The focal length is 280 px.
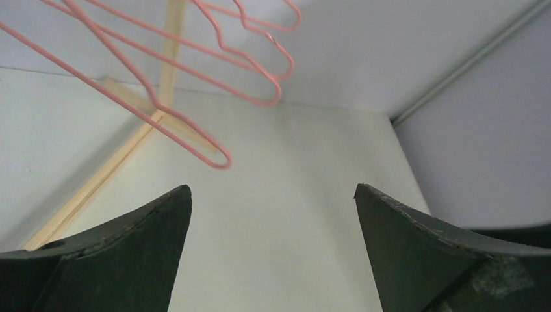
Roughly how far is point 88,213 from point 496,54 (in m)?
0.983

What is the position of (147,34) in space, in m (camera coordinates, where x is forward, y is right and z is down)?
(0.522, -0.244, -0.230)

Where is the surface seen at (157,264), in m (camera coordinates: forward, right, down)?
(0.106, -0.045, 0.041)

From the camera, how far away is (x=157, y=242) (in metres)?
0.106

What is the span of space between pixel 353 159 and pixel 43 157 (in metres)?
0.690

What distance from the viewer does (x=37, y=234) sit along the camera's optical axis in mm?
396

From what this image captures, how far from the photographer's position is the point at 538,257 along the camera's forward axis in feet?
0.153

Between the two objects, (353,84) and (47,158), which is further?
(353,84)

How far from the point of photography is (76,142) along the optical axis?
20.21 inches

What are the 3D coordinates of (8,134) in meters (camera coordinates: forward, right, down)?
(0.475, -0.461, -0.038)

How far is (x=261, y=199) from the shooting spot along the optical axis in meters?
0.610

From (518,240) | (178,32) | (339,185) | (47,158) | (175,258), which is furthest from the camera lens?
(339,185)

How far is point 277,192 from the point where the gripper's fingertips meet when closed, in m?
0.489

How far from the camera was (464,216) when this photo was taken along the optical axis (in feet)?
2.536

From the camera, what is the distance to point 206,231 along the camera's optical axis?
1.736ft

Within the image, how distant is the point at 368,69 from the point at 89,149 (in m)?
0.664

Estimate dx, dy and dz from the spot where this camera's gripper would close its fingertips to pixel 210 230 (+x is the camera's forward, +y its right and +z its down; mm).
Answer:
(385, -125, 123)

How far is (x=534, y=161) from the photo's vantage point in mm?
639

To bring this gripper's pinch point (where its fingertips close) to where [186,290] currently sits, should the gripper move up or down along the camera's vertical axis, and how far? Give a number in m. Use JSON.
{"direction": "down", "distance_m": 0.208}

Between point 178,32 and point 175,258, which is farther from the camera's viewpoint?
point 178,32

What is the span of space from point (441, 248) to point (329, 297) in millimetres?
558

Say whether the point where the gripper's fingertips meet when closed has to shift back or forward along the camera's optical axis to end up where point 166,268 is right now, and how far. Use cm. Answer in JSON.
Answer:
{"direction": "back", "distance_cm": 3.5}

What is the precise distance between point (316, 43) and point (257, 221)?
41.0cm

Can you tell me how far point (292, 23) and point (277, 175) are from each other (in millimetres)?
328

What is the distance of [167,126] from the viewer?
0.602 meters

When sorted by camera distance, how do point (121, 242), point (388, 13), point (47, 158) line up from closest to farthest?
point (121, 242)
point (47, 158)
point (388, 13)

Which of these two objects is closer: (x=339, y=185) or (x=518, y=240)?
(x=518, y=240)
